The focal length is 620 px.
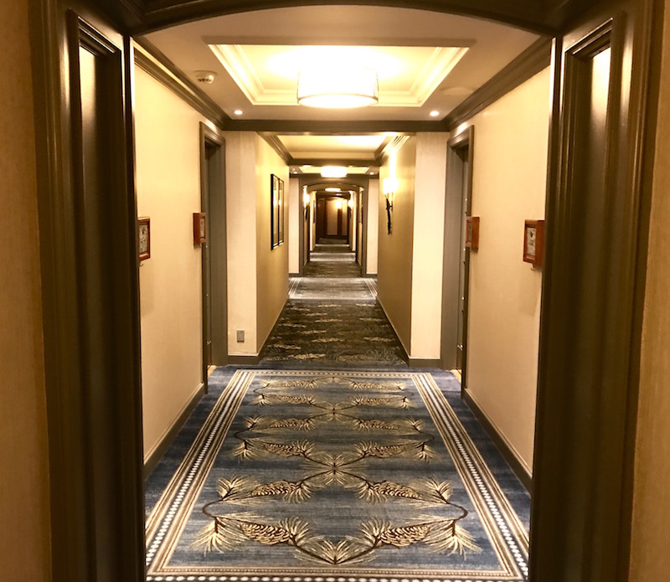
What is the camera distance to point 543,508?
6.89ft

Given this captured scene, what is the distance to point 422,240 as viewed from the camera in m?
6.39

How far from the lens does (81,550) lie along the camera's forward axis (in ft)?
5.63

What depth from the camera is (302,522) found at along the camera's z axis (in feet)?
10.5

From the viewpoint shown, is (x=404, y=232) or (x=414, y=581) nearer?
(x=414, y=581)

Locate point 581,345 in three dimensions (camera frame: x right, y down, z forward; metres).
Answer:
(0.77, 0.17, 1.92)

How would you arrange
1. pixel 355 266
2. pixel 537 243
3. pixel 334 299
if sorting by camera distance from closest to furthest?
pixel 537 243
pixel 334 299
pixel 355 266

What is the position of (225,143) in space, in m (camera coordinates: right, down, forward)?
(-1.12, -1.51, 6.31)

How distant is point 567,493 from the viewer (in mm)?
2023

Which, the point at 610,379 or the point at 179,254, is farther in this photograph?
the point at 179,254

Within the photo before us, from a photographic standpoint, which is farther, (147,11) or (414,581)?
(414,581)

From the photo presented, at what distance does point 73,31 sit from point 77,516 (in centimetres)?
129

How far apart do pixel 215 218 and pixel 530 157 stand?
11.7ft

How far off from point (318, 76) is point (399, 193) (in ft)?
13.3

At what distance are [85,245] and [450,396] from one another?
433 centimetres

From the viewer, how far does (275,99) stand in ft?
17.6

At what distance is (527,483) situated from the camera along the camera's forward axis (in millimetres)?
3668

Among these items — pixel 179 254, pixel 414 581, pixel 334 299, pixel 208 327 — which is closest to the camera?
pixel 414 581

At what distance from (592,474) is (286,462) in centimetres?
252

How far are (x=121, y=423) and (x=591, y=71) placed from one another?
6.15 feet

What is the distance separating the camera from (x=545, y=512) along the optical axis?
82.5 inches

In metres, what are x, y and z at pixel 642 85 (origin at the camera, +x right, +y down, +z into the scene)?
(0.76, -0.50, 1.52)

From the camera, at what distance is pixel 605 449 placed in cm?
168
